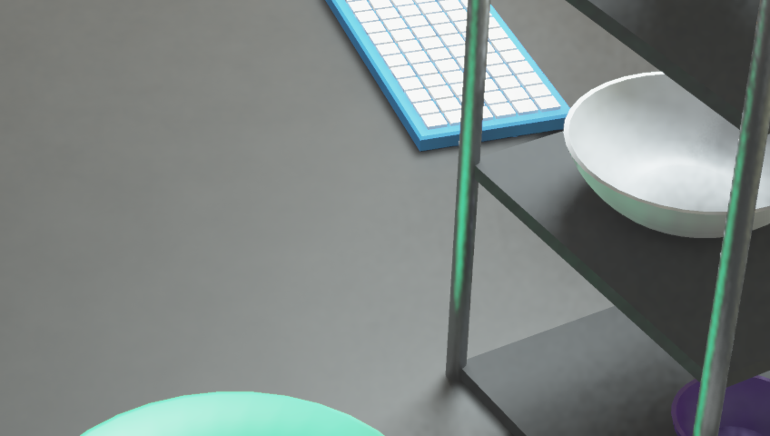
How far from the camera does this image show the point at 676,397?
1.225 metres

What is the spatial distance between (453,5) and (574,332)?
0.444 m

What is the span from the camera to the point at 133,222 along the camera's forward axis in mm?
1433

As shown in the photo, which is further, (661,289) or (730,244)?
(661,289)

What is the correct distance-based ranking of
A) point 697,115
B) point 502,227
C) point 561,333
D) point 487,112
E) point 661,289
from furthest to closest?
point 487,112 > point 502,227 > point 561,333 > point 697,115 > point 661,289

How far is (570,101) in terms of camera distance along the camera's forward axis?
62.55 inches

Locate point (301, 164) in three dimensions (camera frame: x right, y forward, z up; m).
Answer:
(-0.064, 1.501, 0.041)

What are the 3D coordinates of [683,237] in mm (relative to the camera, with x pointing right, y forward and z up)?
(173, 1142, -11)

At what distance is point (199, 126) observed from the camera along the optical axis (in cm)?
154.2

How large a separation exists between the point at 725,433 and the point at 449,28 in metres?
0.528

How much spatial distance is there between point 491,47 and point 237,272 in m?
0.353

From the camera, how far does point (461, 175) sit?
1204mm

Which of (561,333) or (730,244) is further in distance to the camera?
(561,333)

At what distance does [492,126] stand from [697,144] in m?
0.340

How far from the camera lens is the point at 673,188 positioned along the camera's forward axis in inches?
46.33

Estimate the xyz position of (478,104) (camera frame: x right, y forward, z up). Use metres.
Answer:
(0.056, 1.174, 0.068)

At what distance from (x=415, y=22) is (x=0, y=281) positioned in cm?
45.9

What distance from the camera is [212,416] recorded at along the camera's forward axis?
1.234 metres

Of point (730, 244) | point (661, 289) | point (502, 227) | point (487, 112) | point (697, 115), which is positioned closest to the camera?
point (730, 244)

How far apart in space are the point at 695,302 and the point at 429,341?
0.279m

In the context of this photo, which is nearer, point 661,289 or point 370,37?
point 661,289

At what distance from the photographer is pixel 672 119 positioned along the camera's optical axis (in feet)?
3.973

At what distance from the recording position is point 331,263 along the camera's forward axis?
1.398 m
